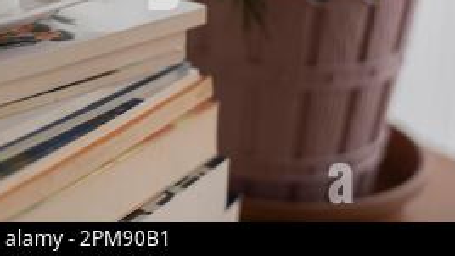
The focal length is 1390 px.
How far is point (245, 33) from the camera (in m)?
0.765
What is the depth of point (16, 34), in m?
0.656
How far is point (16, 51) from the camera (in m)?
0.630
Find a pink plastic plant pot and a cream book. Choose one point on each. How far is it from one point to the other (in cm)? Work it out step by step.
Pink plastic plant pot: at (303, 83), depth ≈ 76.2 cm
Cream book: at (134, 173), depth ≈ 66.0 cm
Offset in the image plane ≈ 10.2 cm
Depth offset = 76.2 − 66.0 = 10.2 cm
Straight-line distance = √(offset in the image plane² + depth offset²) = √(10.2² + 10.2²) = 14.4 cm
